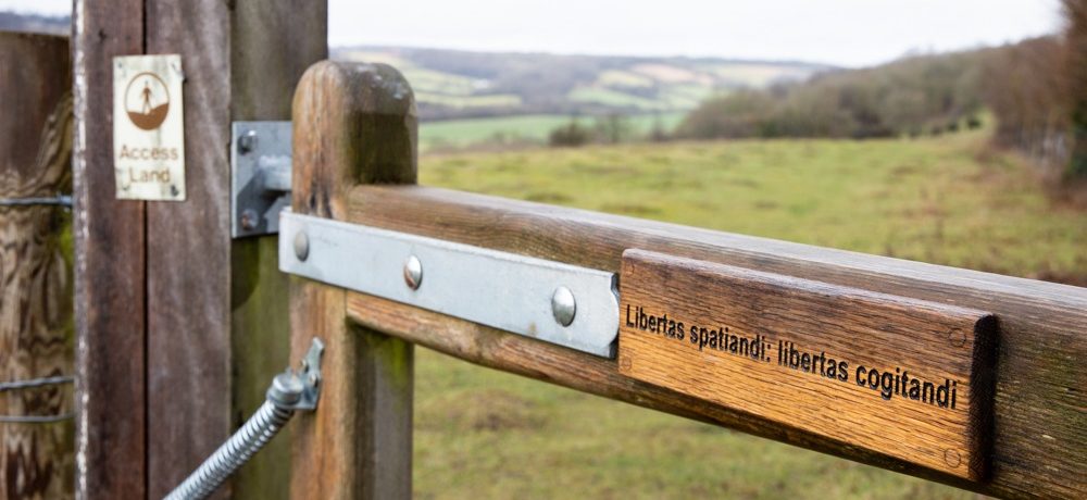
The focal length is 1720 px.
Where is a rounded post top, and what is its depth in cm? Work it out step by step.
Pixel: (350, 134)
Opposite edges: (313, 214), (383, 64)
Size in pixels = √((383 - 313)² + (214 - 64)²) = 166 px
Real size ≈ 12.6 cm
Distance from the camera = focal length · real size / size in pixels = 1720 · 12.6 / 166 = 130.6 cm
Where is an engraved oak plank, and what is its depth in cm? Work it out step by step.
Pixel: (814, 358)
Opposite edges: (622, 302), (987, 403)
Size in pixels = √((987 - 622)² + (403 - 302)²) = 379 px
Real size ≈ 21.4 cm
Distance from the camera = focal length · real size / size in pixels = 1720 · 21.4 / 379 = 97.1 cm
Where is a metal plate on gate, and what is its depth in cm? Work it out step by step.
Pixel: (455, 282)
Opposite edges: (279, 239), (615, 317)
Size in pixels = √((615 - 279)² + (317 - 239)²) = 345 px
Real size ≈ 23.8 cm
Distance from the camera = focal length · real size / size in pixels = 1720 · 23.8 / 345 = 118.7 cm
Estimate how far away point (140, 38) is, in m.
1.44
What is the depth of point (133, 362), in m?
1.49
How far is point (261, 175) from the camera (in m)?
1.42
